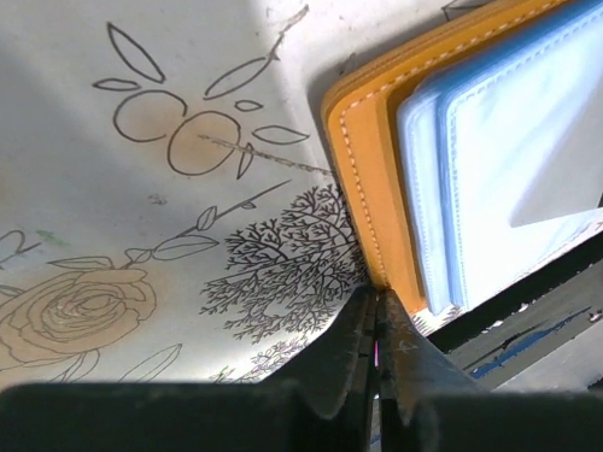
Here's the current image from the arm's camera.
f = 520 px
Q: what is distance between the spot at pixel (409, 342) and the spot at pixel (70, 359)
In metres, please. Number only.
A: 0.069
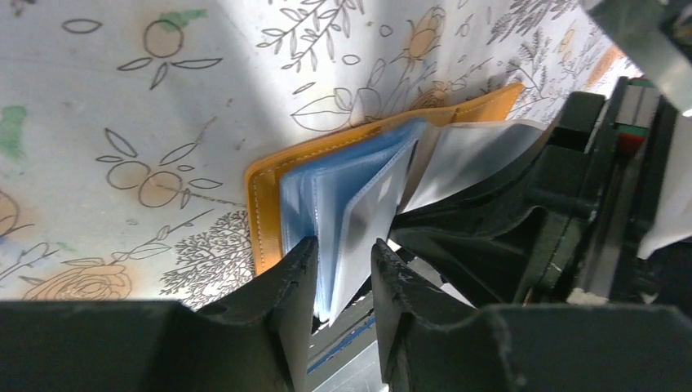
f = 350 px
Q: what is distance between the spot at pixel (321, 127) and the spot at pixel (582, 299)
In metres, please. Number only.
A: 0.093
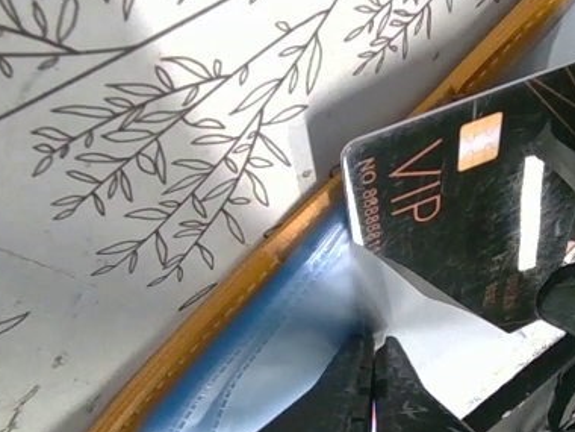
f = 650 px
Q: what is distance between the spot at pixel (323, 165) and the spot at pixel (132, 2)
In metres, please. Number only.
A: 0.046
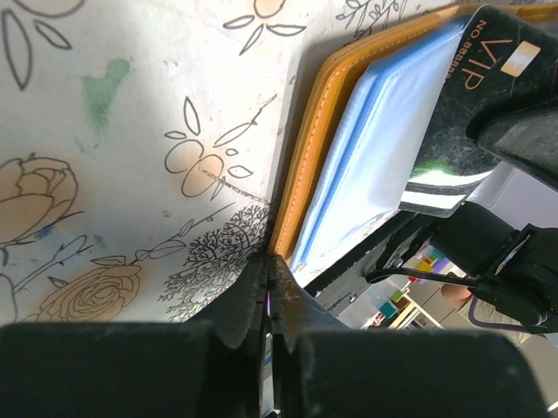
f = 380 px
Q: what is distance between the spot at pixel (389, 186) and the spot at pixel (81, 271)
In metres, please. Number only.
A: 0.123
